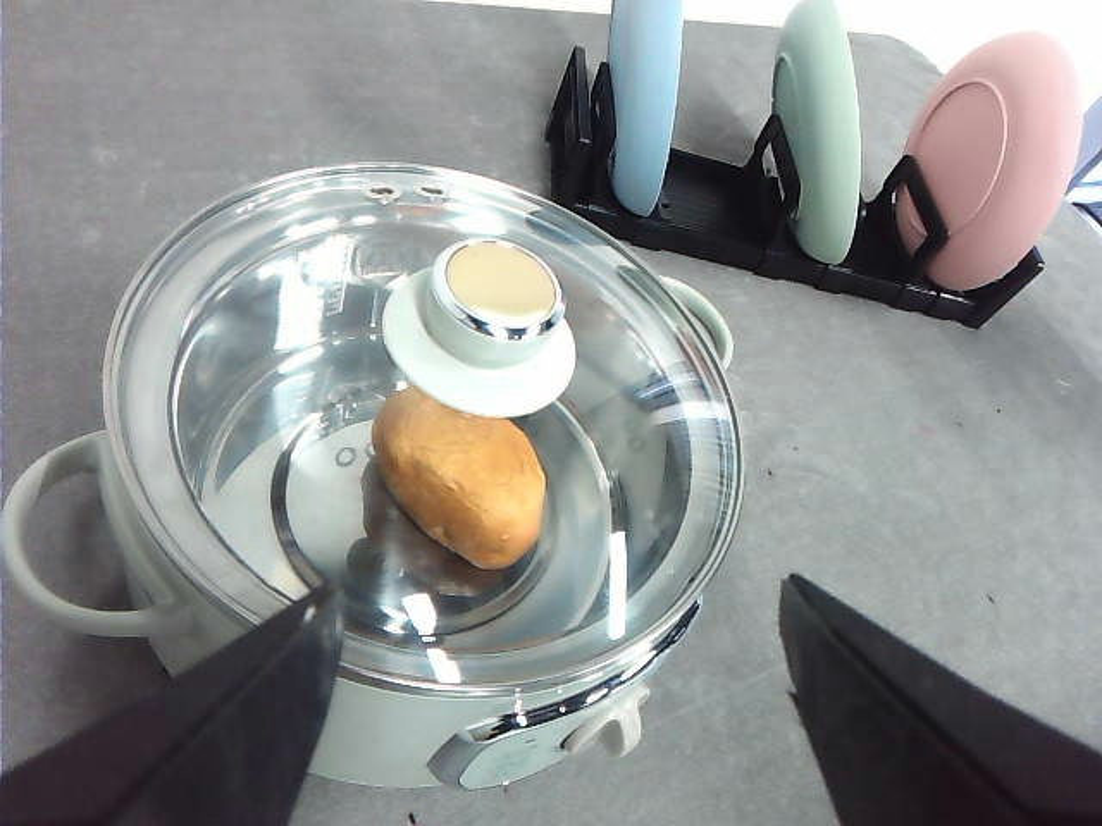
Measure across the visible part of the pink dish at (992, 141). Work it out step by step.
Real size ~ 17.1 cm
Edge pixels: (978, 49), (1017, 260)
Size in the image = sqrt((1017 - 978)**2 + (260 - 49)**2) = 215 px
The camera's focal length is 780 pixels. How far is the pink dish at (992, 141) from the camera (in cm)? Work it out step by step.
Depth = focal length * real size / size in the image = 780 * 17.1 / 215 = 62.0 cm
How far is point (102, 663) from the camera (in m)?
0.337
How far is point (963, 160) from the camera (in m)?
0.636
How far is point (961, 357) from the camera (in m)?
0.683
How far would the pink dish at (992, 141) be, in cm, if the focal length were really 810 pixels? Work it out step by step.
Depth = focal length * real size / size in the image = 810 * 17.1 / 215 = 64.4 cm
